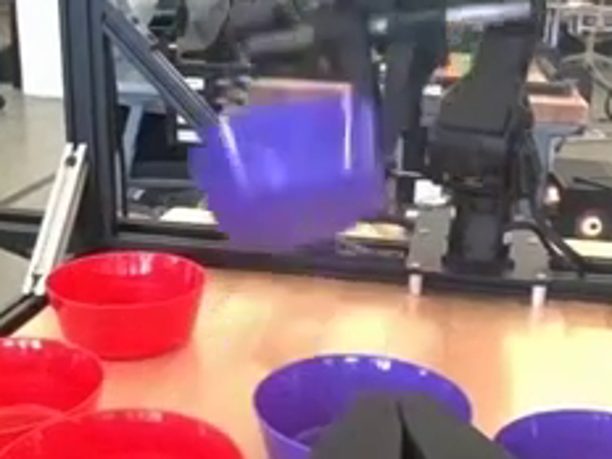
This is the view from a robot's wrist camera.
Let me know the depth of the spot at x=77, y=85. Use cm. Leave out the unit.
=> 92.7
Tell me the depth offset from the spot at x=386, y=418 to the spot at x=333, y=296. Use cm. Leave out the unit.
=> 78.4
I'd like to know which is nearer the camera: the spot at x=27, y=375 or the spot at x=470, y=130.
=> spot at x=27, y=375
What distance is the spot at x=317, y=317 from the camera at? Use cm. Leave out the unit.
=> 83.1
